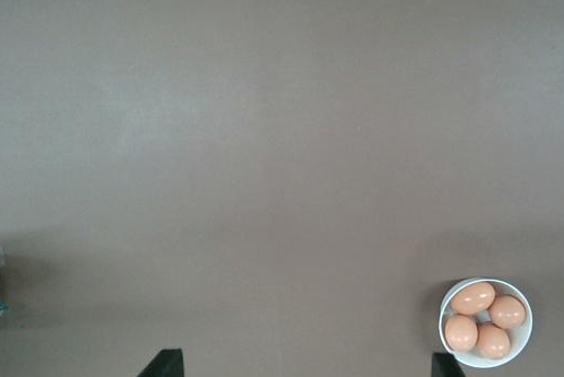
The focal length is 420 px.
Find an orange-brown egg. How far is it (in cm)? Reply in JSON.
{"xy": [494, 342], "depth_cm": 53.2}
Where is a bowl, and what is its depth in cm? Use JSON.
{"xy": [518, 336], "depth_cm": 54.8}
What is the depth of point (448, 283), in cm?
57.9
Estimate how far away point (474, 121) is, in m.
0.549
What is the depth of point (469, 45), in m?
0.536
